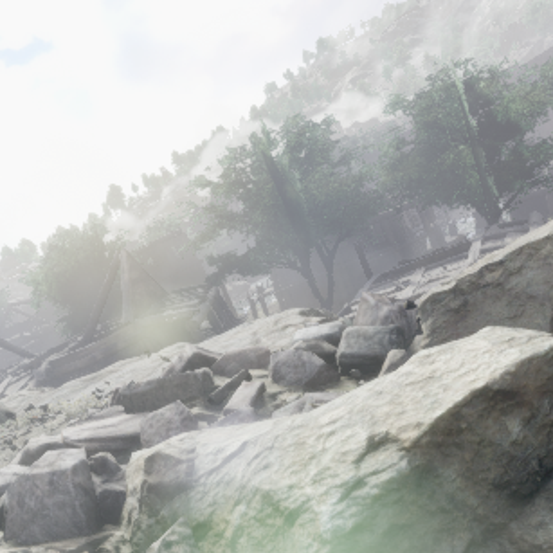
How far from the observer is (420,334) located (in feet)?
15.0

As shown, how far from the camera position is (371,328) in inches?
172

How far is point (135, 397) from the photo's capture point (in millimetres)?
4263

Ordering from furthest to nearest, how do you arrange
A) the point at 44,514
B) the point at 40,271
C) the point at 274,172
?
the point at 40,271, the point at 274,172, the point at 44,514

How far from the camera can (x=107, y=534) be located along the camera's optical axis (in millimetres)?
2573

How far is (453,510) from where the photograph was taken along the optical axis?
1.69 metres

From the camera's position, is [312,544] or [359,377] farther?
[359,377]

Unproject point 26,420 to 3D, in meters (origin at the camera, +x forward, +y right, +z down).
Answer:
(8.28, -3.90, 2.24)

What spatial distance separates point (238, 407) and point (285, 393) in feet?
1.41

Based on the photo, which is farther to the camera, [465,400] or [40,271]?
[40,271]

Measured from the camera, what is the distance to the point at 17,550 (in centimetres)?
240

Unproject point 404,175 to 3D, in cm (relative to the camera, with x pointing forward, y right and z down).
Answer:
(3181, 612, -468)

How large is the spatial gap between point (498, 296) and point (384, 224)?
4033 centimetres

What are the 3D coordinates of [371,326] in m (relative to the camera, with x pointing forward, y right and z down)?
(4.39, 0.67, 0.41)

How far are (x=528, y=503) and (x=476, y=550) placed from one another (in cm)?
22

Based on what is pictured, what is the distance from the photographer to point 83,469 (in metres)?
2.91

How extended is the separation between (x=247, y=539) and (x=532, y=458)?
93 centimetres

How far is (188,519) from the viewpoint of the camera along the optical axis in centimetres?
219

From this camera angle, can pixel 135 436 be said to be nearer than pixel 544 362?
No

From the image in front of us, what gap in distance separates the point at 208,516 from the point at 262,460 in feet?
1.15

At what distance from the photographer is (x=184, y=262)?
1900 inches

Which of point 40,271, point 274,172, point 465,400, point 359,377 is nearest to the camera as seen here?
point 465,400

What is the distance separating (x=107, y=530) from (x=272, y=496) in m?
1.38
